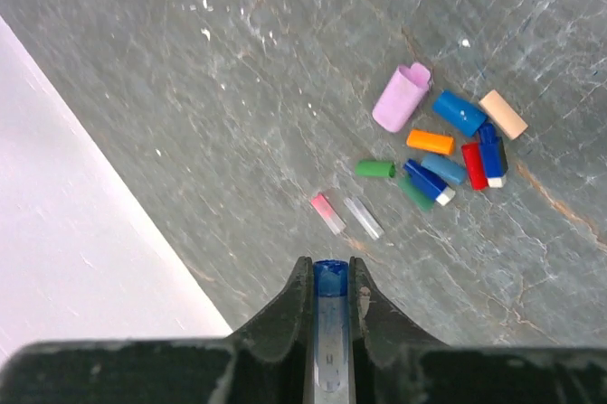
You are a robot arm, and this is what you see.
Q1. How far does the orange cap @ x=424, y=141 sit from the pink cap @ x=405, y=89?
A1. 3.9 centimeters.

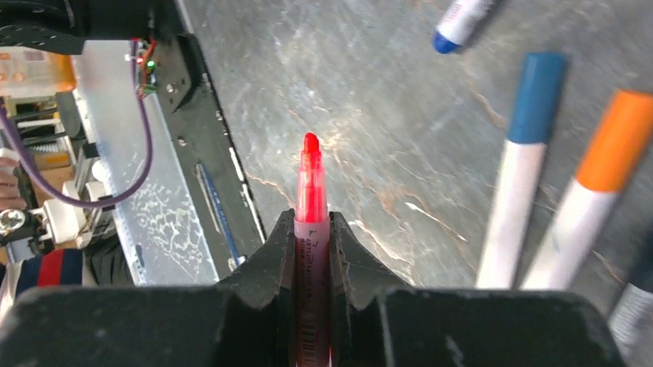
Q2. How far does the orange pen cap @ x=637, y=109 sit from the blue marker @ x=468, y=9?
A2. 6.2 centimeters.

